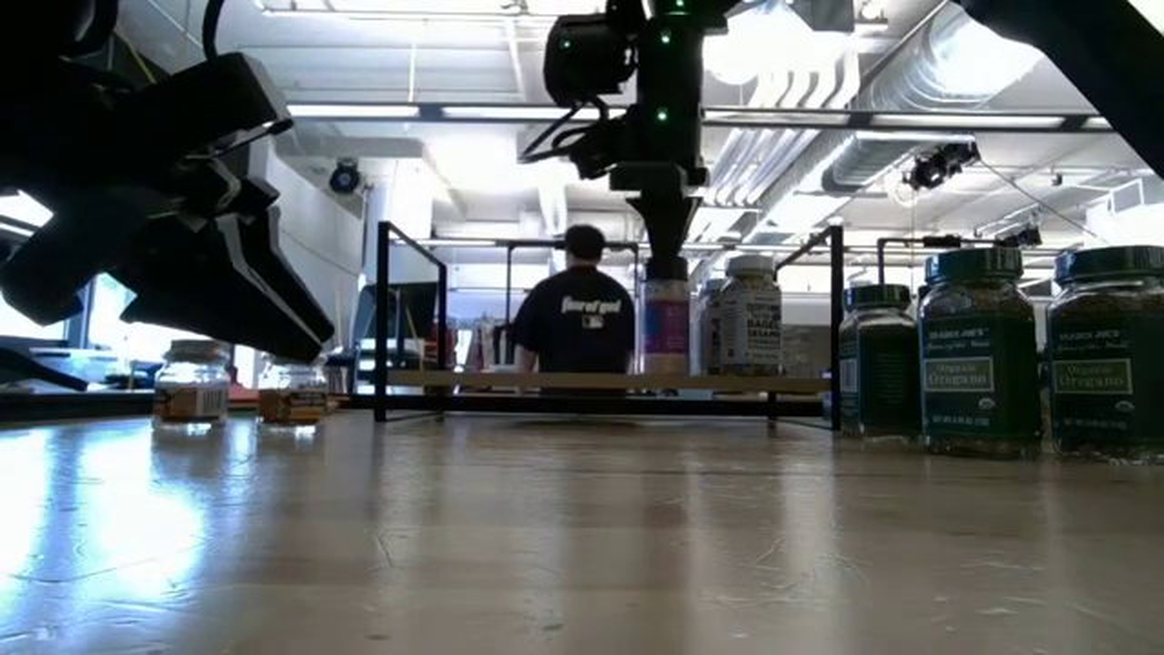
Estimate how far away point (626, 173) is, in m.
0.442
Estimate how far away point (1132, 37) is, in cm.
39.2
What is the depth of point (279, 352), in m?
0.286
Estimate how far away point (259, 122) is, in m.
0.260
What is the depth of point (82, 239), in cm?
19.8
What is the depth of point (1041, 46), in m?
0.438
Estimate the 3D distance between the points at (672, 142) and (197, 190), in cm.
34.0
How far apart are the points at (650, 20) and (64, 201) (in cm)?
48.3
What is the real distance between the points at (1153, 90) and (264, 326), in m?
0.554
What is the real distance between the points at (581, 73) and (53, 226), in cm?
39.5
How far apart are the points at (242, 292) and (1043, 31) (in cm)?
54.7
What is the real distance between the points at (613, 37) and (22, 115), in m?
0.383
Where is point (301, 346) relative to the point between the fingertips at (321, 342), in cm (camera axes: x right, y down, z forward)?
0.0, 0.1, -2.3
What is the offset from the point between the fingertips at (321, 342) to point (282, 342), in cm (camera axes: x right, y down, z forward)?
-0.6, -0.1, -2.7
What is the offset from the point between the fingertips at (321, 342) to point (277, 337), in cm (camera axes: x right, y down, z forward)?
-0.8, -0.3, -2.9
